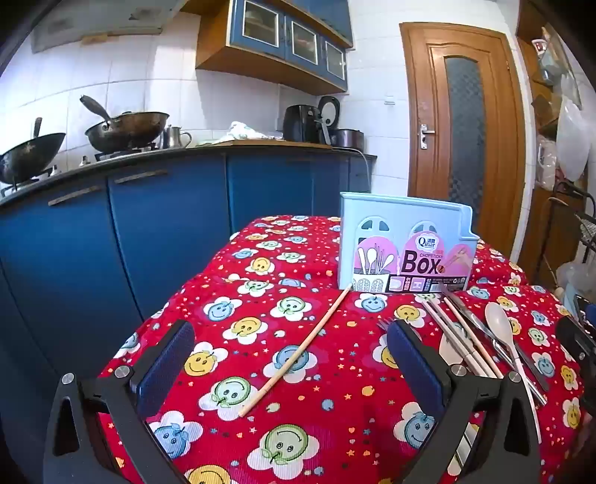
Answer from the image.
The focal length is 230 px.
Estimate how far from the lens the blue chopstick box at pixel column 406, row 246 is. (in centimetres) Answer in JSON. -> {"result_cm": 23.4}
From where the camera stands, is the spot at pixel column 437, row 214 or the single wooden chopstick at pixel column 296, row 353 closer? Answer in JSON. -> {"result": "single wooden chopstick at pixel column 296, row 353"}
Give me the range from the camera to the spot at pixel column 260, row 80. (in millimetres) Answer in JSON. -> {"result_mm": 1160}
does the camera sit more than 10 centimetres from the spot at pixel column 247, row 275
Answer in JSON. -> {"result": true}
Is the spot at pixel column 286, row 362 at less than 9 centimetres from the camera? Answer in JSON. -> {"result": false}
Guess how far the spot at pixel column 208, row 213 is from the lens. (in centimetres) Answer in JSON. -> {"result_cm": 67.7}
